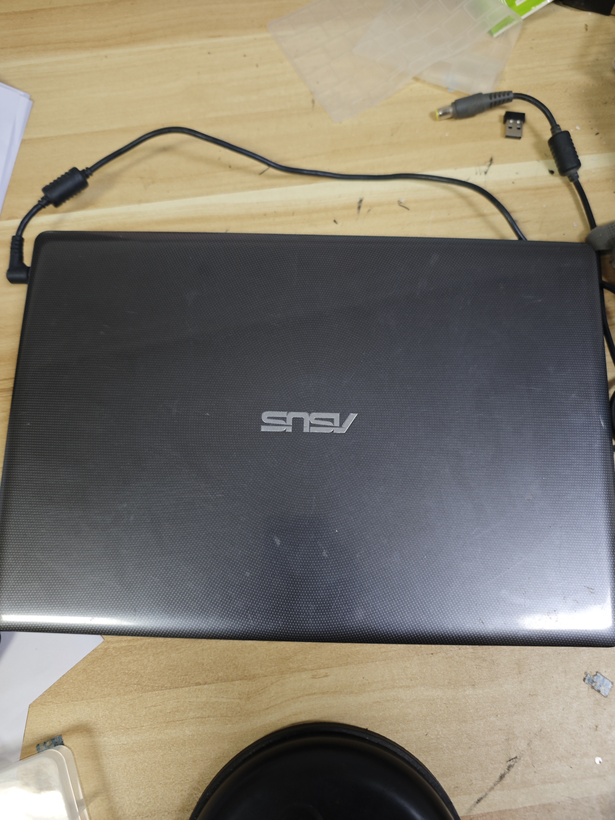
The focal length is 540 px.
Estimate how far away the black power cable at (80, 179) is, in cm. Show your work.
Opposite edges: (9, 252), (508, 209)
Actual size: about 33.4 cm
Size in the image = sqrt((508 - 9)^2 + (252 - 209)^2) = 501 px
Depth = focal length * actual size / size in the image = 540 * 33.4 / 501 = 36.0 cm
